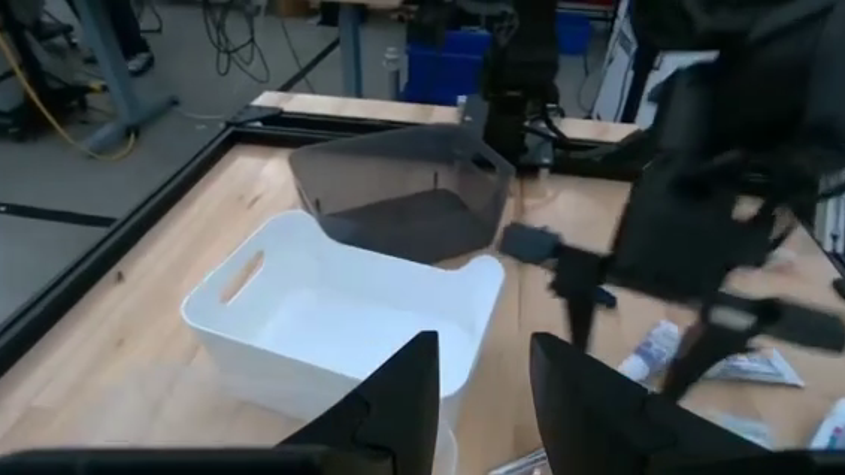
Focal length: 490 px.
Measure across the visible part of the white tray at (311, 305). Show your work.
Physical size ≈ 21.6 cm
Opposite edges: (194, 289), (477, 357)
Apparent size = √((477 - 194)² + (357 - 289)²) = 291 px
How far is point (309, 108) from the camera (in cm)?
72.5
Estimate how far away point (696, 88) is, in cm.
23.9
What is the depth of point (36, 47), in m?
2.406
